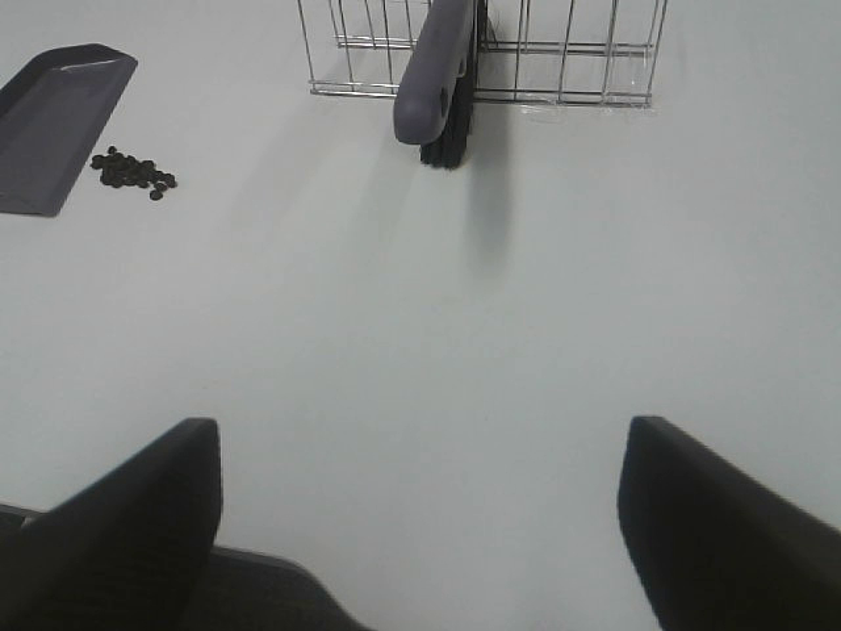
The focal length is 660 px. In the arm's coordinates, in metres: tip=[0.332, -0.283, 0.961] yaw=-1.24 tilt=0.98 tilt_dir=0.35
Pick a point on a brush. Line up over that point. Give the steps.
Brush: pixel (439, 65)
Where the gripper would land: below the image
Gap right in the image ≈ 0.012 m
Gap up in the image ≈ 0.272 m
Image right, in the arm's axes = (cos(yaw), sin(yaw)) = (cos(-1.24), sin(-1.24)) = (0.325, -0.946)
Image up, in the arm's axes = (-sin(yaw), cos(yaw)) = (0.946, 0.325)
Move = gap right × image right + gap up × image up = 0.012 × (0.325, -0.946) + 0.272 × (0.946, 0.325) = (0.261, 0.077) m
Target = tip + move = (0.332, -0.283) + (0.261, 0.077) = (0.593, -0.206) m
Distance to move = √(0.261² + 0.077²) = 0.272 m
Lined up to begin with (within 0.02 m)? 0.272 ≥ 0.02, so no
